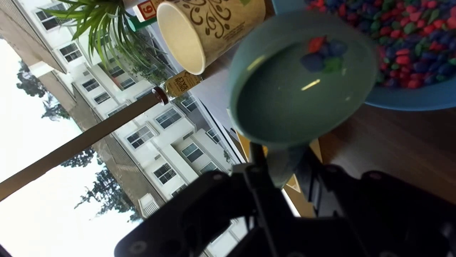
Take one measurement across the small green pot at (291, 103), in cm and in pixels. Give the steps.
Real size ~ 6.4 cm
Opposite edges: (258, 143), (337, 18)
Apparent size = sqrt((337 - 258)**2 + (143 - 18)**2) = 148 px
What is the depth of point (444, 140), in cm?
25.0
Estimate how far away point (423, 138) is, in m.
0.264
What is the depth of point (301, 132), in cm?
13.2
